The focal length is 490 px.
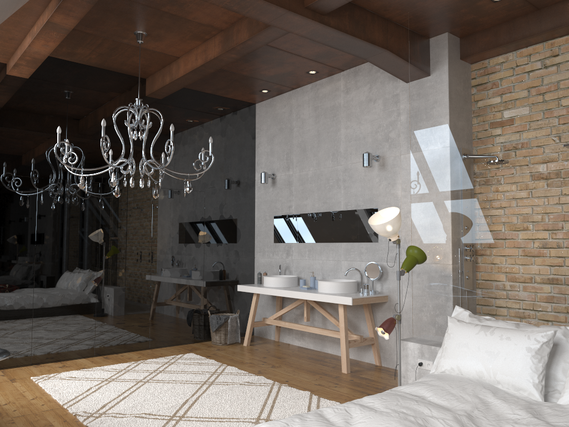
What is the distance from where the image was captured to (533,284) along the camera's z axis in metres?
3.47

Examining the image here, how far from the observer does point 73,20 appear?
13.0 ft

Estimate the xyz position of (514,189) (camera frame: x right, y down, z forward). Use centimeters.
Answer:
(168, -17, 360)

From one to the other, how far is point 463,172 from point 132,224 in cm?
389

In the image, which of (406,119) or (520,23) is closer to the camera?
(520,23)

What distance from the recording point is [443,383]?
9.91ft

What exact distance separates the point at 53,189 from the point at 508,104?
4.60m

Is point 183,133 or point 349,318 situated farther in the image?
point 183,133

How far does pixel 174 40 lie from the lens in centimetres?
505

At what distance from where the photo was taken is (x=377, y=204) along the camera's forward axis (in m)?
5.40

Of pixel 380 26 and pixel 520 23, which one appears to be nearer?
pixel 520 23

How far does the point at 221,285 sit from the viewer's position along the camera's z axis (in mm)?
6737

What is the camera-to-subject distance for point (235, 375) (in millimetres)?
4820

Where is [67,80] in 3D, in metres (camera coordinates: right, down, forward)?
(-2.46, -1.50, 5.58)

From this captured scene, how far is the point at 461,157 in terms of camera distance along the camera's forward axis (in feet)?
13.0

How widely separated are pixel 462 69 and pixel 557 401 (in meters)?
2.52

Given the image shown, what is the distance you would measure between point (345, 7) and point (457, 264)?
7.67 feet

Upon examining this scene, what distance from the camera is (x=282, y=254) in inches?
261

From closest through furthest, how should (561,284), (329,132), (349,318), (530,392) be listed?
1. (530,392)
2. (561,284)
3. (349,318)
4. (329,132)

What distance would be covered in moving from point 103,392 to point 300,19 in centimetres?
352

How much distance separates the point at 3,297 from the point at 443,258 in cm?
435

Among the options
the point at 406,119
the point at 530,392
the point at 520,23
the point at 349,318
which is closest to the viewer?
the point at 530,392

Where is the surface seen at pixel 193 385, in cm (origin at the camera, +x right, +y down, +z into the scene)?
(-83, 155, 445)
